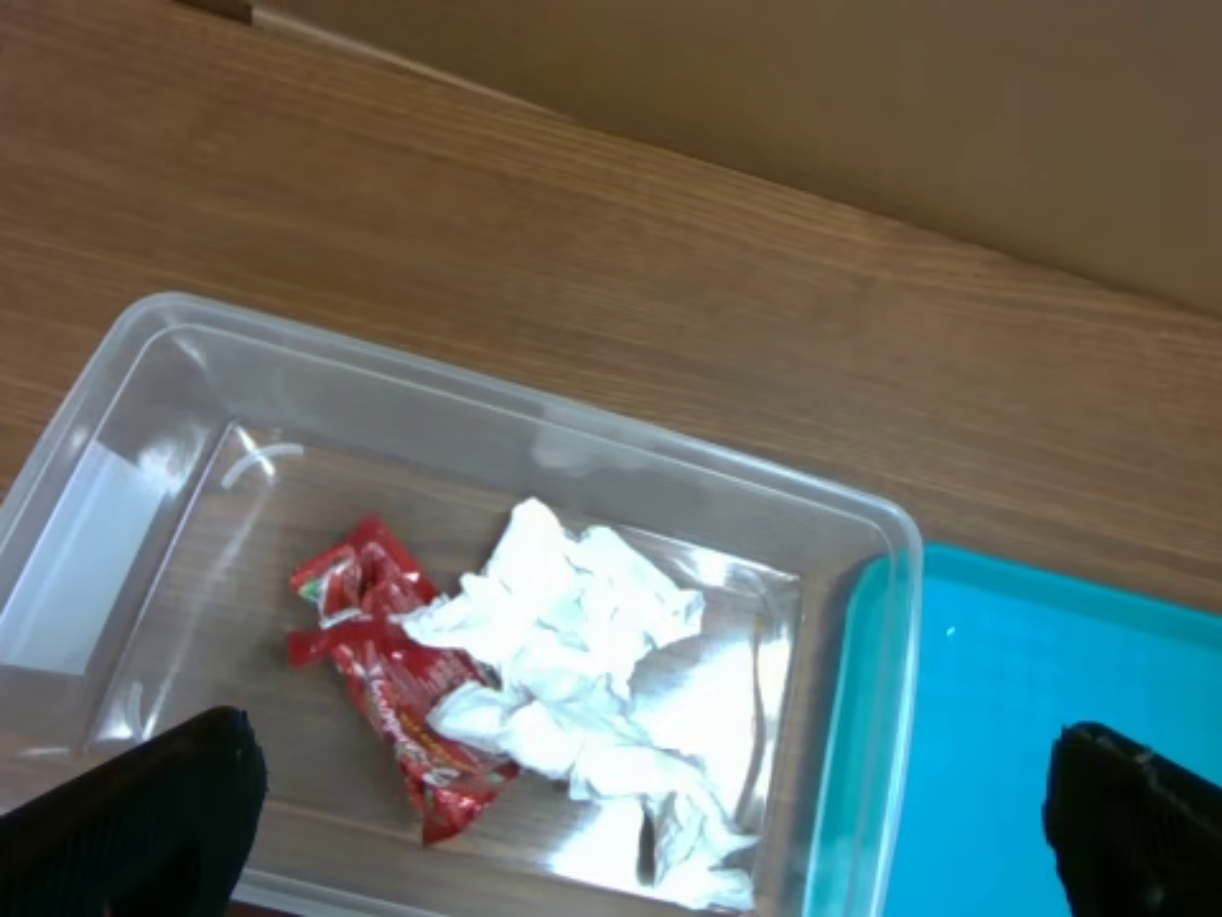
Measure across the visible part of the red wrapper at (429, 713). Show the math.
Physical span ~ 12.5 cm
Endpoints: (314, 558), (493, 799)
Span in pixels = sqrt((493 - 314)**2 + (799 - 558)**2) = 300 px
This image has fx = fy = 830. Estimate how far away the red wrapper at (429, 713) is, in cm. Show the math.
Depth = focal length * physical span / span in pixels = 830 * 12.5 / 300 = 34.6 cm
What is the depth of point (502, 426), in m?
0.34
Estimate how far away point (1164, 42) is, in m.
0.36
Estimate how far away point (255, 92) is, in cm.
45.4
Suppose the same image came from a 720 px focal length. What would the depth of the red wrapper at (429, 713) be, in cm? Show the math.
Depth = focal length * physical span / span in pixels = 720 * 12.5 / 300 = 30.0 cm
